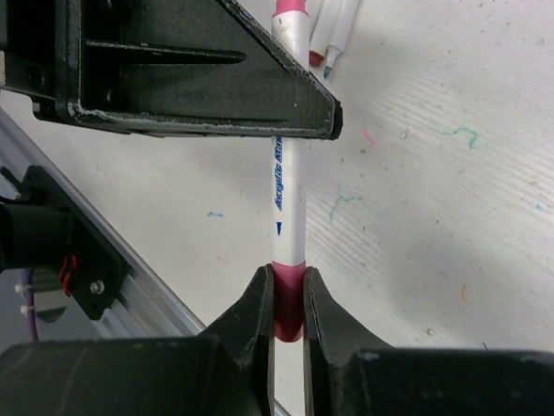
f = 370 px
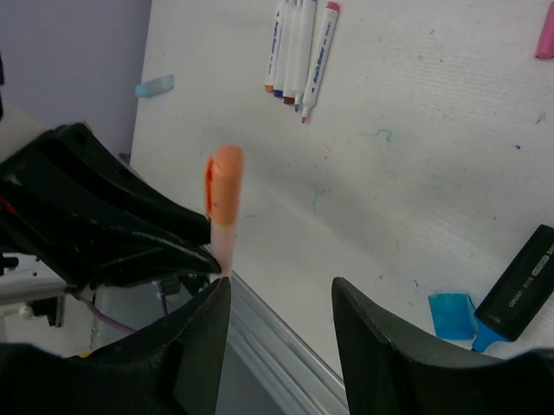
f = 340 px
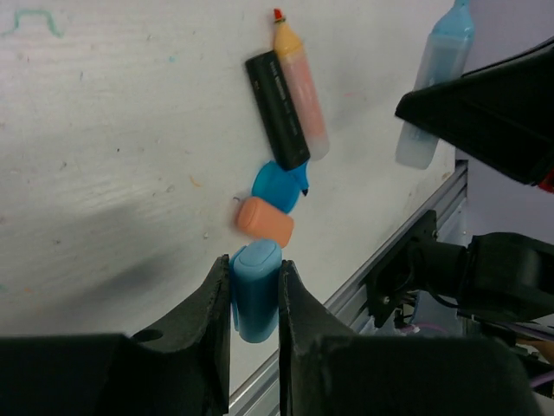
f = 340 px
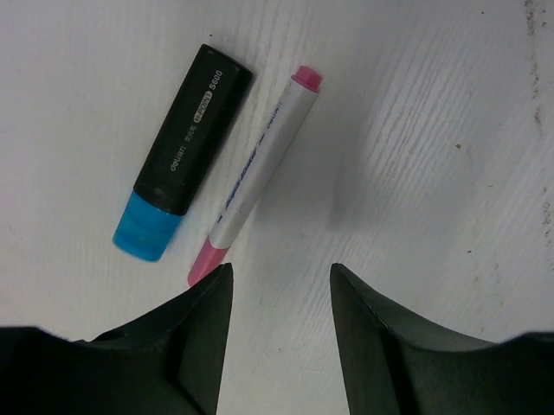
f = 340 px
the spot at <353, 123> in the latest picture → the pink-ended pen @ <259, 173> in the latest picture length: 4.7 centimetres.
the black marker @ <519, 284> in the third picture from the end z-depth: 20.9 centimetres.
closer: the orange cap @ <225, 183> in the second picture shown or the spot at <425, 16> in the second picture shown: The orange cap @ <225, 183> in the second picture shown.
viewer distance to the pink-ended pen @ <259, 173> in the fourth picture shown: 15.7 centimetres.
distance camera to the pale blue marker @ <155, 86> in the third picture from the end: 57.2 centimetres.
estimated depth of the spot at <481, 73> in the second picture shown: 23.1 centimetres.
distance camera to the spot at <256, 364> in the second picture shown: 41.5 centimetres.
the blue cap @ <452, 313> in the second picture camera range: 24.3 centimetres.
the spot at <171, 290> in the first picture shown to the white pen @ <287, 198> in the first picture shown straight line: 24.4 centimetres.
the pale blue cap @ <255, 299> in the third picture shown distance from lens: 12.9 centimetres.
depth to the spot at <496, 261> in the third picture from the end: 22.9 centimetres.
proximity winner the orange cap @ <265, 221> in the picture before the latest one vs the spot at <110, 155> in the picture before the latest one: The spot at <110, 155> in the picture before the latest one.
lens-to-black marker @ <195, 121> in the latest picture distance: 14.4 centimetres.
